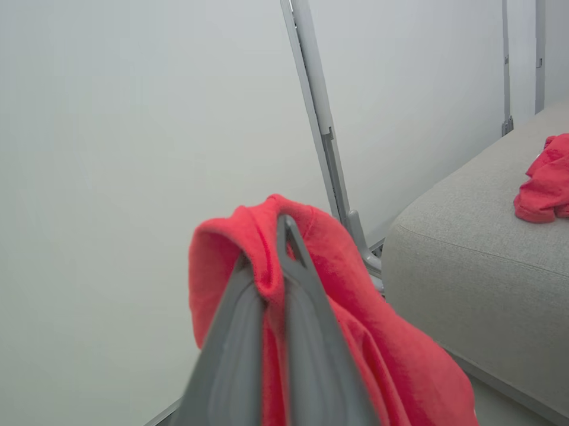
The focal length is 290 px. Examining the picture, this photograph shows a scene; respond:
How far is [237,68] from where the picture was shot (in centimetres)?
59.6

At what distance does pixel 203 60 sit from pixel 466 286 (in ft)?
2.017

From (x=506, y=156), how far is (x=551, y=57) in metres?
0.780

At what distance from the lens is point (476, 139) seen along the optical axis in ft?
3.988

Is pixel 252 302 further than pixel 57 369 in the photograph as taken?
No

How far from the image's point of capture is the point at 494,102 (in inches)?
48.85

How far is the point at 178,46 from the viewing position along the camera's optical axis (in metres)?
0.522

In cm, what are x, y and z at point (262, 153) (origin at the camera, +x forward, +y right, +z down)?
(67.0, -5.0, -13.9)

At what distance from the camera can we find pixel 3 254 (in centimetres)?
43.9

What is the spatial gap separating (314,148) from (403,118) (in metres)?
0.379

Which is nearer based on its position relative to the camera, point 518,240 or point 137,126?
point 518,240

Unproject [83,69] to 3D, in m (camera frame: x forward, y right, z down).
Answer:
(0.450, -0.325, -0.233)

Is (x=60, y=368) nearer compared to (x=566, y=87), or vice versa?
(x=60, y=368)

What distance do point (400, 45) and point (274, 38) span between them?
44.8 centimetres

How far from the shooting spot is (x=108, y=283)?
1.765 feet

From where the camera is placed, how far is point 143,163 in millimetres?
532

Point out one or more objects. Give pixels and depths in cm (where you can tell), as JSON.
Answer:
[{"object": "plain red garment", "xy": [376, 343]}, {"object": "grey seat", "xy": [524, 283], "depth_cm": 38.6}]

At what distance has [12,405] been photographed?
483 mm
